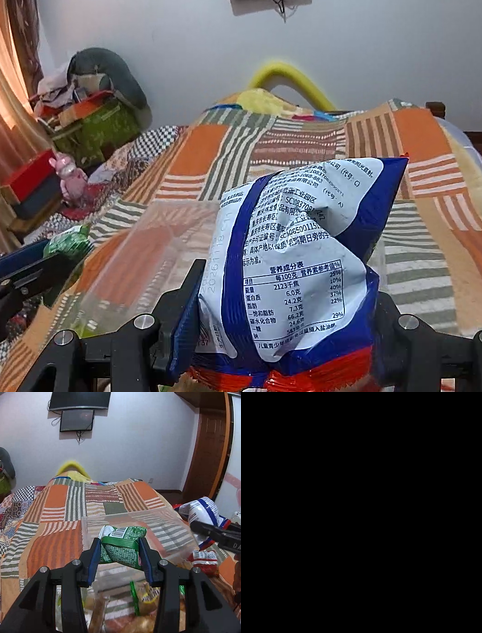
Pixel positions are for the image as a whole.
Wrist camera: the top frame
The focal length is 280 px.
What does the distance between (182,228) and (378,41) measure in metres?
1.349

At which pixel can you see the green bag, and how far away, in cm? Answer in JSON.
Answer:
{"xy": [68, 243], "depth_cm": 15.9}

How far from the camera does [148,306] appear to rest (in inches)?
12.07

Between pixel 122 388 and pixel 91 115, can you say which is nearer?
pixel 122 388

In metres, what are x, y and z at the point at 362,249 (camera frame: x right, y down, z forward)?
(0.039, 0.018, 0.086)

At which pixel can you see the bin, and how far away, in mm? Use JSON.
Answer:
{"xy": [153, 252], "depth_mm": 387}

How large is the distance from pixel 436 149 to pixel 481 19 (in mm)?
1262

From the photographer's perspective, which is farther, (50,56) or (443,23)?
(50,56)

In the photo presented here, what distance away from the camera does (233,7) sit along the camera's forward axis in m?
1.257

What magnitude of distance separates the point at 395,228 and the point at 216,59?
1.436 metres

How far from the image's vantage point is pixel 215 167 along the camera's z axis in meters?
0.645

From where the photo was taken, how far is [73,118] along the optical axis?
1378mm

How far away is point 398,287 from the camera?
0.730ft

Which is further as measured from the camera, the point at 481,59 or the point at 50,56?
the point at 50,56

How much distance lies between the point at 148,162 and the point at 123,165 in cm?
15.2

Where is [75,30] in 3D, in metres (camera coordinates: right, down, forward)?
(-1.202, -1.148, 1.503)

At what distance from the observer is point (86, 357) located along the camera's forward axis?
0.216 ft

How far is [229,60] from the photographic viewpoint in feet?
4.775

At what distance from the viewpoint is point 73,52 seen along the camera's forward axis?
1.615 m
